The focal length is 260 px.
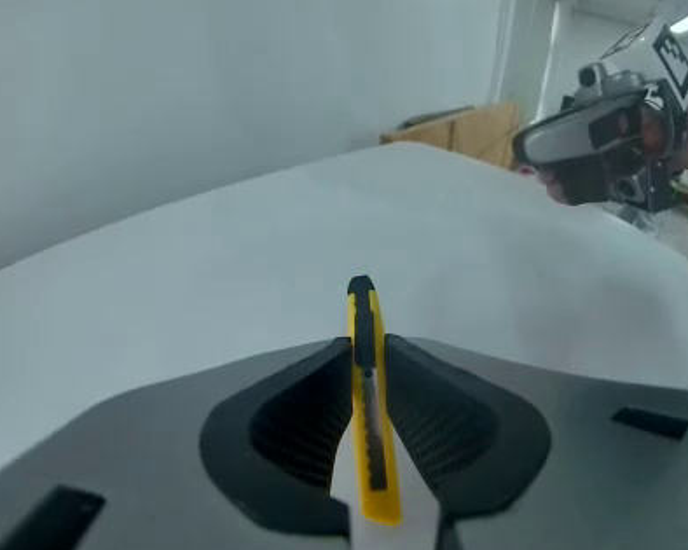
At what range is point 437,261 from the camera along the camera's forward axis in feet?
0.676

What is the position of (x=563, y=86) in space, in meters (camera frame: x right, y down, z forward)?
(3.521, -2.753, 2.664)

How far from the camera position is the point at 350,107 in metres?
0.480

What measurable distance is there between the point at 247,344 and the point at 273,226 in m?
0.117

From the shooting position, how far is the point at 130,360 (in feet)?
0.476

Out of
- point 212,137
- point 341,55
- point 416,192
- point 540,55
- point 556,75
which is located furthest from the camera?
point 556,75

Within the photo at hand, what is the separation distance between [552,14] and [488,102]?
331.6 cm

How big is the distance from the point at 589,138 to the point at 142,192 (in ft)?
1.614

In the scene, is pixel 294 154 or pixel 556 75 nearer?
pixel 294 154

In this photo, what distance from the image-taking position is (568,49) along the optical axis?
227.4 centimetres

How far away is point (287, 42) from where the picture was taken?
309 millimetres

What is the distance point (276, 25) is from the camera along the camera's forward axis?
0.280 m

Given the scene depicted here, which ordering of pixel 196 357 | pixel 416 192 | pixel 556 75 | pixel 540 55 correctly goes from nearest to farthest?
pixel 196 357 < pixel 416 192 < pixel 540 55 < pixel 556 75

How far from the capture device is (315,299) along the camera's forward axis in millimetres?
184

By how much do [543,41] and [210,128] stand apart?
3.996m

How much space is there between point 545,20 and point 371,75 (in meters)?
3.578

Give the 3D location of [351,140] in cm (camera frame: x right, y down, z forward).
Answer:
(1.7, -30.1, 53.9)

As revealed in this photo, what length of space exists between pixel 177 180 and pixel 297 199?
0.217 meters

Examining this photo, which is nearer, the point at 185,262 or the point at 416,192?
the point at 185,262

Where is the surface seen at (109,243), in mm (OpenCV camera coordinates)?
(-235, -18, 216)

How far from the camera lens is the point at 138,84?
22.2 cm

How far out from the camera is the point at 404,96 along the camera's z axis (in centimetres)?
58.0

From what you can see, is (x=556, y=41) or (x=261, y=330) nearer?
(x=261, y=330)
